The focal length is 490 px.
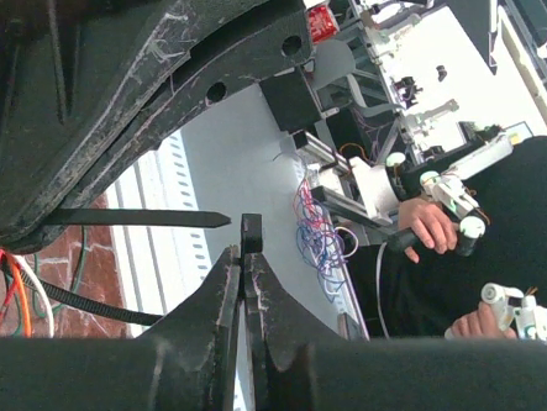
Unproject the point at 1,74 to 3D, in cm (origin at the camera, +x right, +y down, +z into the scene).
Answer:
(-8.1, -3.9, 13.7)

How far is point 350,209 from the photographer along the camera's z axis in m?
0.951

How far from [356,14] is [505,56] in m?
1.075

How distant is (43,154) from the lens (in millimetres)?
123

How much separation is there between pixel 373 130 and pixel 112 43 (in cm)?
314.1

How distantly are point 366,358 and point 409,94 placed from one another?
3784mm

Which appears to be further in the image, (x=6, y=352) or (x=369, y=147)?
(x=369, y=147)

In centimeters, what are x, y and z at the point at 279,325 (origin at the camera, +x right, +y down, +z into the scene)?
(0.1, 2.1, 8.7)

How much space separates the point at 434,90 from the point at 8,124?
12.076 ft

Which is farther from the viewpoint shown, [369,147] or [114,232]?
[369,147]

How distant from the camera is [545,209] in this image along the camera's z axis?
824 millimetres

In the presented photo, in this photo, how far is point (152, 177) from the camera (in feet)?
1.462

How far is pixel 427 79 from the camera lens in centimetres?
354.1

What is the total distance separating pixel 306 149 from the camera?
0.882 m

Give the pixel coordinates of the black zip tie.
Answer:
(251, 230)

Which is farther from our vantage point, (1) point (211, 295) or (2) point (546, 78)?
(2) point (546, 78)

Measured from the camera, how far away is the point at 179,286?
42.2cm

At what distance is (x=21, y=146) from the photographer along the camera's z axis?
0.125m
